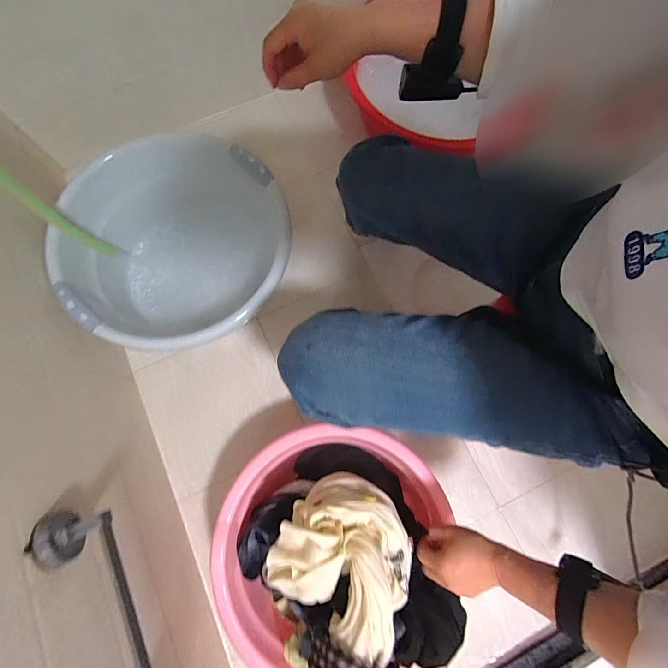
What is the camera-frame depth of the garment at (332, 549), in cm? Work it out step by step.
Edge pixels: (282, 521), (404, 606)
Real span across the line of sight ≈ 21.4 cm
Span in the image = sqrt((404 - 282)^2 + (606 - 521)^2) = 149 px
Focal length ≈ 330 px
Distance from the camera = focal length * real span / span in the image = 330 * 21.4 / 149 = 47.4 cm
